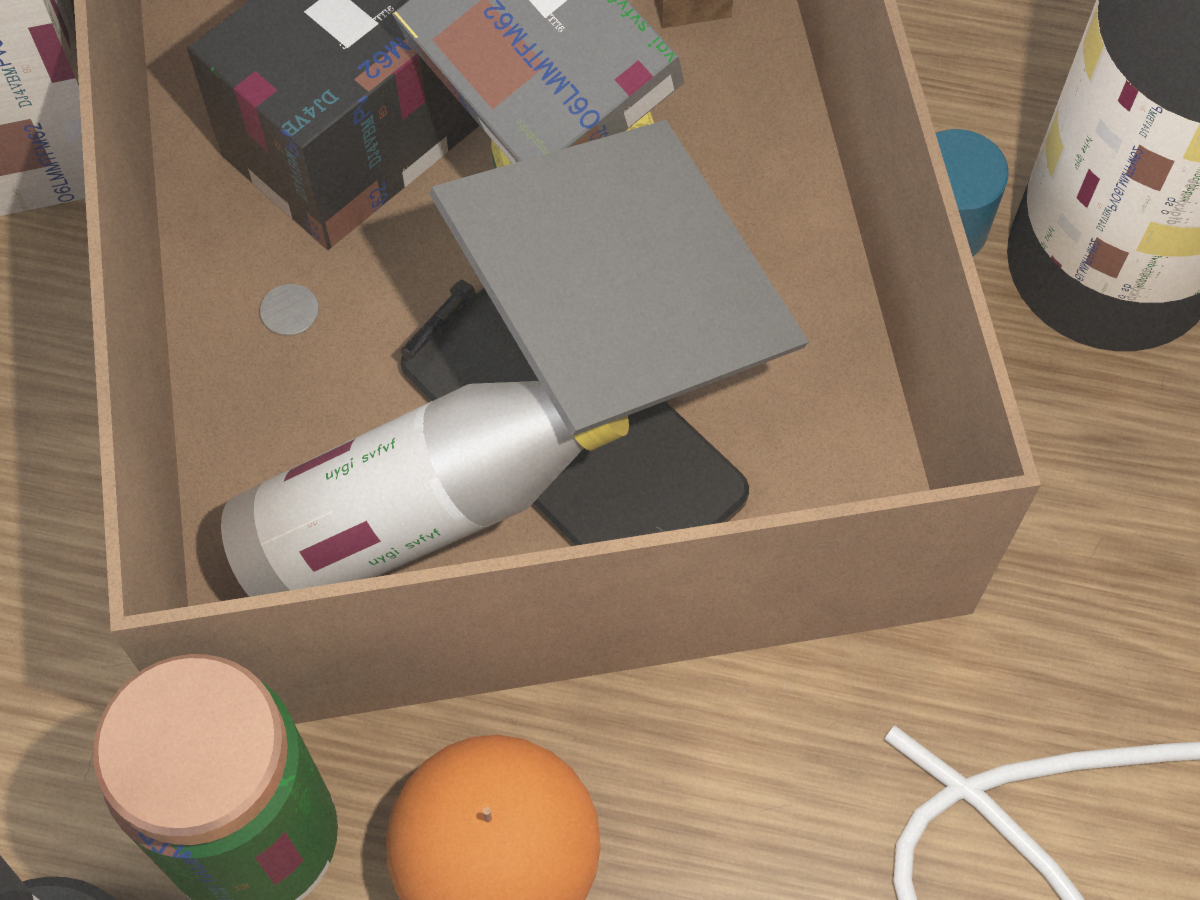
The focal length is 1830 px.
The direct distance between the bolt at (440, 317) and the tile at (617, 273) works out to 0.11 m.
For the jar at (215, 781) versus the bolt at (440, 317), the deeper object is the bolt.
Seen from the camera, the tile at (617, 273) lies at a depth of 0.64 m.
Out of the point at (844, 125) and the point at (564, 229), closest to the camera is the point at (564, 229).
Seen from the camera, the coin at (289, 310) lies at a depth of 0.75 m.
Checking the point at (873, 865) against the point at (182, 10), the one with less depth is the point at (873, 865).
